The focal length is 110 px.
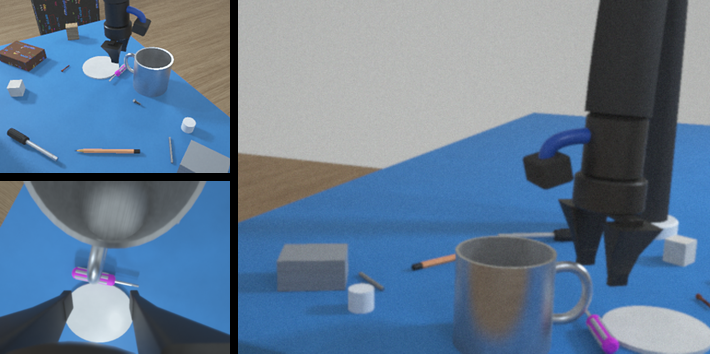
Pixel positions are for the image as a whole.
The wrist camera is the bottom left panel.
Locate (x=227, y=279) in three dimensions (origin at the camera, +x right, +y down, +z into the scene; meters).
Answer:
(0.162, 0.016, 0.157)

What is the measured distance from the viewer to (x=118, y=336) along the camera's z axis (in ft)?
0.576

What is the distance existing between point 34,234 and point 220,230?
236 millimetres

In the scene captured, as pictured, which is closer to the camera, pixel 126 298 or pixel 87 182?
pixel 87 182

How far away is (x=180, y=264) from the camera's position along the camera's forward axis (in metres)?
0.151

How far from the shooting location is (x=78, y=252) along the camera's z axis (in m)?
0.145

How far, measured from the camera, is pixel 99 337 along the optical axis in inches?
6.92

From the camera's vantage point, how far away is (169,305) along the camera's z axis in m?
0.167

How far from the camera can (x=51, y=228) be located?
0.448ft

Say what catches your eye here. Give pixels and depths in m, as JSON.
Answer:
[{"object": "screwdriver", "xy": [104, 279], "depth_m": 0.138}, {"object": "mug", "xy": [113, 212], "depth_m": 0.129}, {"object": "coaster", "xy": [99, 312], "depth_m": 0.164}]

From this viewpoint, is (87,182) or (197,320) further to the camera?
(197,320)

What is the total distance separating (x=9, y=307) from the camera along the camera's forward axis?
0.538 ft

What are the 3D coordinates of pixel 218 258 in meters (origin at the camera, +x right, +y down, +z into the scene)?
(0.141, -0.013, 0.149)

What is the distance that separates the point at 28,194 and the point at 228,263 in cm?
27.0

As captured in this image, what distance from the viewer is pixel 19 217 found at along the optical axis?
133 mm

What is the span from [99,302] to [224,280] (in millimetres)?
183

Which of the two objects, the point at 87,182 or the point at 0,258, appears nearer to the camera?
the point at 87,182

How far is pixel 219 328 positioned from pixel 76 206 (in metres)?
0.277
